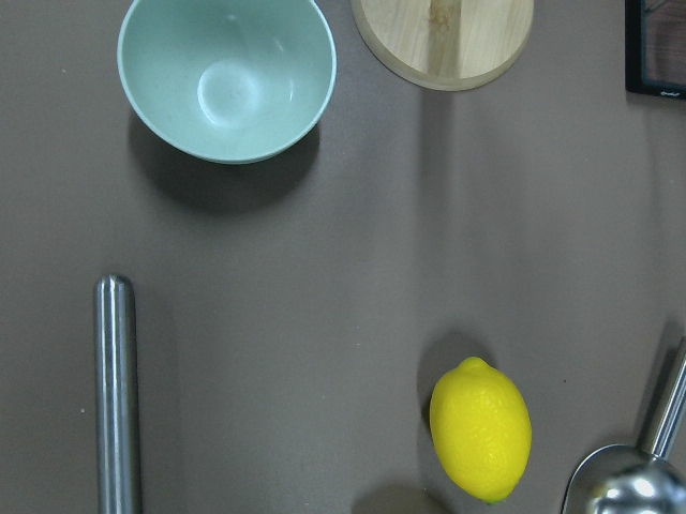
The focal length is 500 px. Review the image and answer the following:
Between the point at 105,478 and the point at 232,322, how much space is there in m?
0.122

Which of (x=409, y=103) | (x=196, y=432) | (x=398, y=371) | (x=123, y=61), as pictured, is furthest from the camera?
(x=409, y=103)

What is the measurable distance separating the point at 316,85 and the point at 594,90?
0.240 m

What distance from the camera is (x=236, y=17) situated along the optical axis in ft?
1.154

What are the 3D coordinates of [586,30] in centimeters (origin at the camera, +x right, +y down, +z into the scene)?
(20.4, -18.9, 41.6)

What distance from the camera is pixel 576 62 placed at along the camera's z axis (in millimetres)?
411

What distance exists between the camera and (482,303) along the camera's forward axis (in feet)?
1.237

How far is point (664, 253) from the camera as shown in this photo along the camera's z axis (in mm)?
404

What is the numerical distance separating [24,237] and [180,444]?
17.6 cm

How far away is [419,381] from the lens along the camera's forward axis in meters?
0.364

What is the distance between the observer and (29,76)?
0.346 meters

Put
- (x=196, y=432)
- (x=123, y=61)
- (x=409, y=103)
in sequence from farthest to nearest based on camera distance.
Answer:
(x=409, y=103), (x=196, y=432), (x=123, y=61)

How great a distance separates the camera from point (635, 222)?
0.403 metres

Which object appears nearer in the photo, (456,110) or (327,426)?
(327,426)

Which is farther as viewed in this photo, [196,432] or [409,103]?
[409,103]

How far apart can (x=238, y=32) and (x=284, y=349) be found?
0.758 ft

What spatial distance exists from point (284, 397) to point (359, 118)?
0.703 feet

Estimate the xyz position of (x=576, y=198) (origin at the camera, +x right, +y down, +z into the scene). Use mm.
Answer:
(186, -46, 398)

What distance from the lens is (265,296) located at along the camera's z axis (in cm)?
35.4

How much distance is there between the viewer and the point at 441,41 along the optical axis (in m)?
0.384

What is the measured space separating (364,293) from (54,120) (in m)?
0.251

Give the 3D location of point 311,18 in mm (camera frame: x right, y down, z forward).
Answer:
(-22, -157, 328)

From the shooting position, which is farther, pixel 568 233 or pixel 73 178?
pixel 568 233
